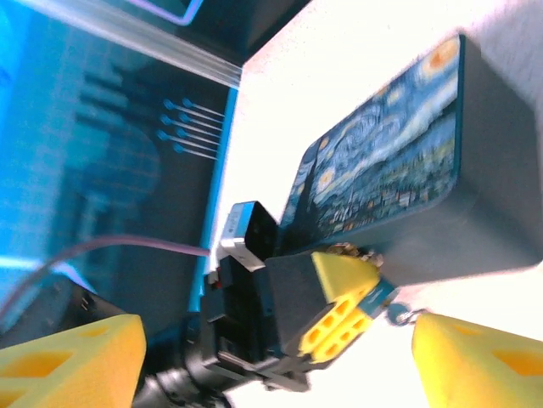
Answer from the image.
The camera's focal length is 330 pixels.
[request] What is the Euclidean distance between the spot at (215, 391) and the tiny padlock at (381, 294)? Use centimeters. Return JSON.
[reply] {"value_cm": 12.3}
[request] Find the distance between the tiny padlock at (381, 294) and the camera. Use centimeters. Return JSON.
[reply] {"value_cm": 19.5}
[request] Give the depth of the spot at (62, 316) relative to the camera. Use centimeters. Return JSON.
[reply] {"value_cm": 17.5}
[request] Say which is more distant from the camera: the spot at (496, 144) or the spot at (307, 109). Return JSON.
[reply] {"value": "spot at (307, 109)"}
